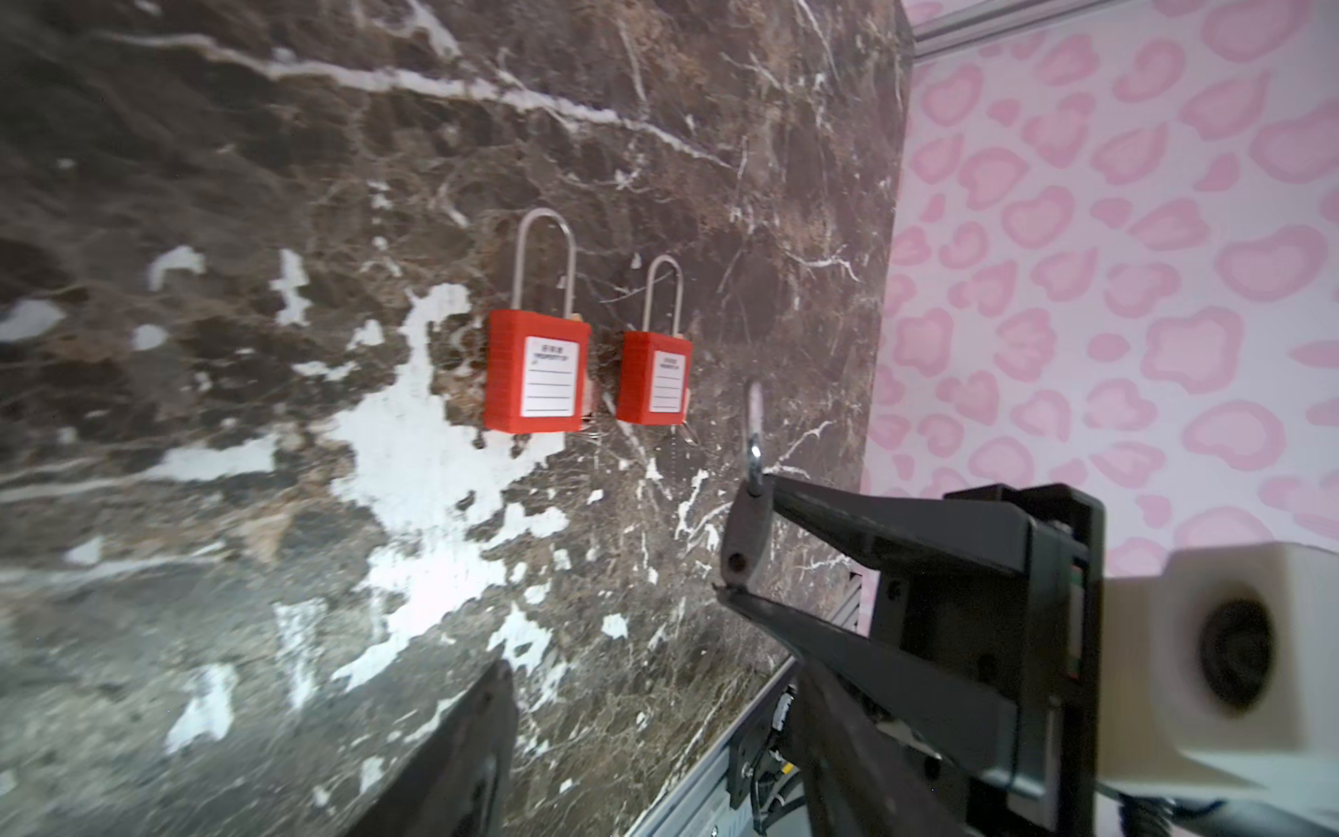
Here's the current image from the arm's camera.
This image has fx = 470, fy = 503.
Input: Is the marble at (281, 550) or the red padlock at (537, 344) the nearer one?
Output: the marble
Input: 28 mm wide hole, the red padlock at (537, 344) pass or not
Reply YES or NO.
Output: NO
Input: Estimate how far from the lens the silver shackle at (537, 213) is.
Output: roughly 189 mm
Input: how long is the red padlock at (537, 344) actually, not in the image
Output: roughly 93 mm
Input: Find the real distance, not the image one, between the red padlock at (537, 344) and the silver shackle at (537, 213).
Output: roughly 49 mm
